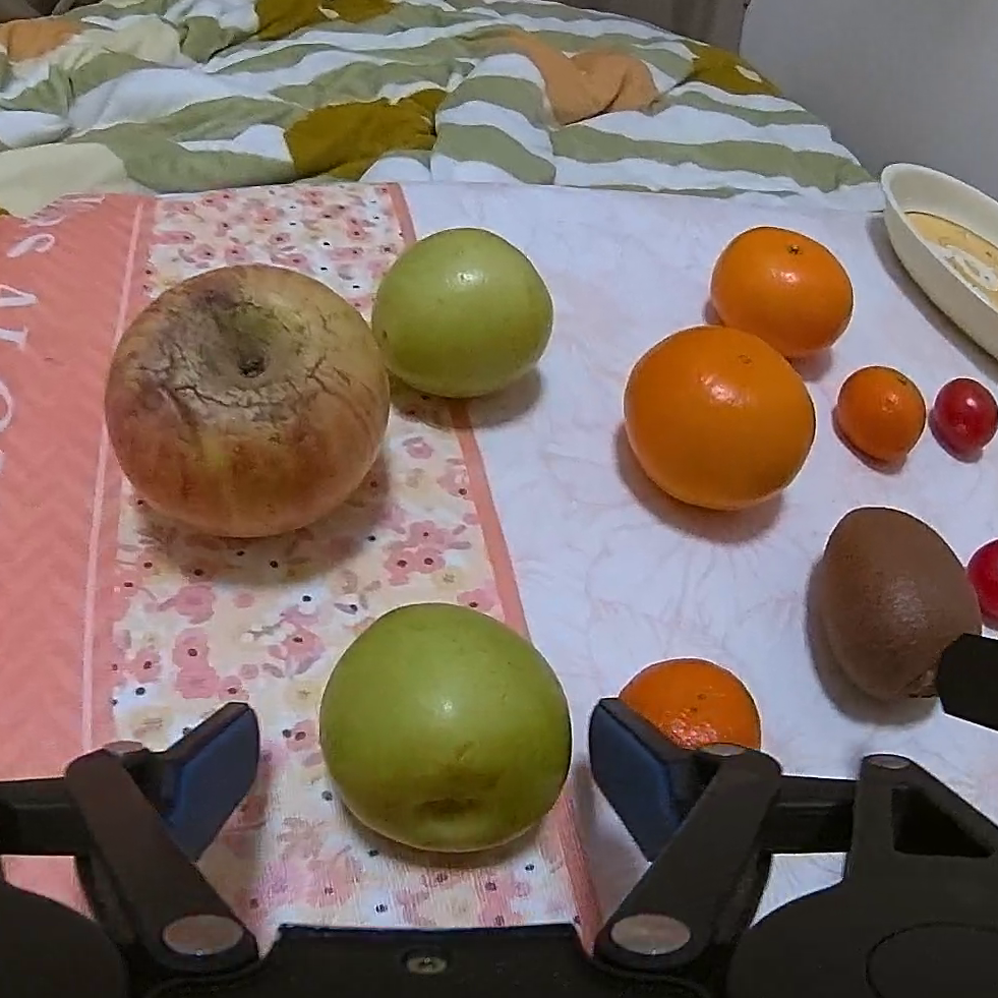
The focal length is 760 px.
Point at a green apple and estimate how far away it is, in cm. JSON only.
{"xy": [446, 726], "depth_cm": 13.6}
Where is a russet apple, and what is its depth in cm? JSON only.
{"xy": [247, 401], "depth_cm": 16.5}
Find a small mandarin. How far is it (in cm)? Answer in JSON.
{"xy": [695, 706], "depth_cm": 16.0}
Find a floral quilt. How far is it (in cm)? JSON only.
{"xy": [123, 91], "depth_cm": 68.9}
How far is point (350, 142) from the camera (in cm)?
65.5
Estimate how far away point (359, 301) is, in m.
0.268
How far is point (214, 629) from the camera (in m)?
0.191
